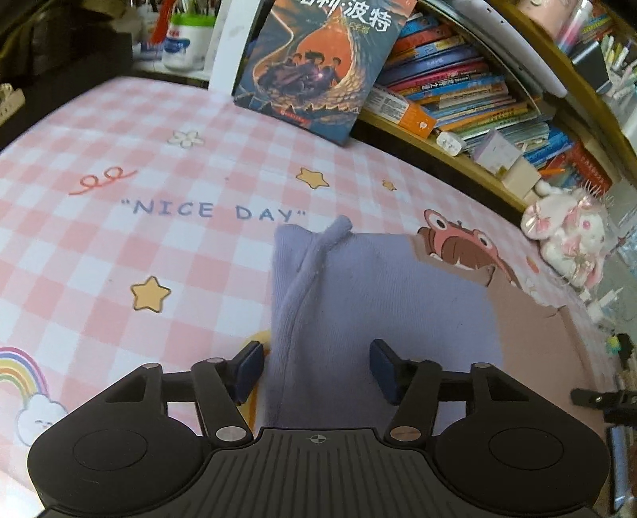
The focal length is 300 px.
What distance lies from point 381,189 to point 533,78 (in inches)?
13.37

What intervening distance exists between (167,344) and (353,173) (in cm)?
27.3

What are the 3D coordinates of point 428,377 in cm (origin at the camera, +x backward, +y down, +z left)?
(-8.7, 3.2, -3.5)

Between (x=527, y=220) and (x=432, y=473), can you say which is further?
(x=527, y=220)

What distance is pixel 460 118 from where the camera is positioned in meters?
0.434

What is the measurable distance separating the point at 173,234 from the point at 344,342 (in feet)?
0.448

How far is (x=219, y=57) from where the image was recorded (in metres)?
0.314

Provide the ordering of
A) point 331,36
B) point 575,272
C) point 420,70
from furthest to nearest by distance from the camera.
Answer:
point 575,272 > point 420,70 > point 331,36

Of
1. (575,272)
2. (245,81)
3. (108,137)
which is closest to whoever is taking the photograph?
(108,137)

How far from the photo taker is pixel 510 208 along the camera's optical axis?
1.611 feet

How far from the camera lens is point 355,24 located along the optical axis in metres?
0.265

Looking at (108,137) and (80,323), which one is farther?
(108,137)

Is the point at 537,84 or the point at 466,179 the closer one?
the point at 537,84

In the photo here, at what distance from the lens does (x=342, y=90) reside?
1.044 ft

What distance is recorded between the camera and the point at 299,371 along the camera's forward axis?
0.148 metres

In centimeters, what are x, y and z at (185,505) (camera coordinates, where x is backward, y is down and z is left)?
(-3.7, 4.1, 2.4)

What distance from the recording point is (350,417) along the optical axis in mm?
138

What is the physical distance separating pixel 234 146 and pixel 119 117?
0.151 m

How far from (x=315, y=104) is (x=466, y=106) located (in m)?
0.289

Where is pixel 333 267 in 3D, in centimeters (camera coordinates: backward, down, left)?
(-19.3, -0.5, -0.9)

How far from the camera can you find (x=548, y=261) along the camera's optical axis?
1.458 ft

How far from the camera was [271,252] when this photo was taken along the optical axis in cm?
21.5

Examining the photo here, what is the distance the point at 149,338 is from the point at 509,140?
24.46 inches
